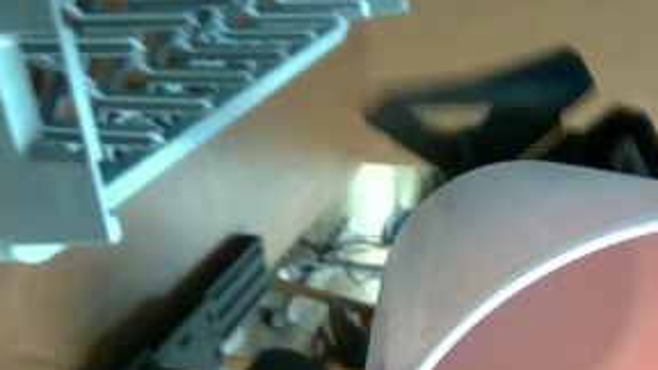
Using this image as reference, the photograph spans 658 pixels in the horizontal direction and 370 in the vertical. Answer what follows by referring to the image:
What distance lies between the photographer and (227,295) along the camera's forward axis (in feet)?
2.08

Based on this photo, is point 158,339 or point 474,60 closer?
point 158,339

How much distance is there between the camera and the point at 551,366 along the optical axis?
0.13m

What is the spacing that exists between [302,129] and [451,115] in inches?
22.00

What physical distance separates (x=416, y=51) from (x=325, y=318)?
1607mm

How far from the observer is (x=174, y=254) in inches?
23.44

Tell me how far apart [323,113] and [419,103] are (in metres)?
0.61

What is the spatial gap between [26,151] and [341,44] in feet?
1.80

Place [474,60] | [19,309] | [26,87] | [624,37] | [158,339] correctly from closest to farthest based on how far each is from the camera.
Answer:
[26,87], [19,309], [158,339], [624,37], [474,60]

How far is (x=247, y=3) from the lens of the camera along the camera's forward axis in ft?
2.05

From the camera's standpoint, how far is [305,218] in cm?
81.4

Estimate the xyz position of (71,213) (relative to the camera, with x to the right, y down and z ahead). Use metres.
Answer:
(-0.126, 0.014, 0.371)

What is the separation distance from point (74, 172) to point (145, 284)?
221 mm

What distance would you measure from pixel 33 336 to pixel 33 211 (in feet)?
0.40

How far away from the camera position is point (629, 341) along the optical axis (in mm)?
125

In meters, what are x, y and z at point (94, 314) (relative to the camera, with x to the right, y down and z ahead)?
(-0.159, 0.088, 0.515)

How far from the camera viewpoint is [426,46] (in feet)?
2.93

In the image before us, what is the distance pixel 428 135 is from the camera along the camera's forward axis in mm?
254

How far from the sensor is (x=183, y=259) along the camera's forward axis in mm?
610

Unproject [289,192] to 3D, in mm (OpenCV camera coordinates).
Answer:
(-41, 8, 774)

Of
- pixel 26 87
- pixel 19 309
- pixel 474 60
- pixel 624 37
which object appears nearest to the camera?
pixel 26 87

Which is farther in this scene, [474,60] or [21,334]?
[474,60]
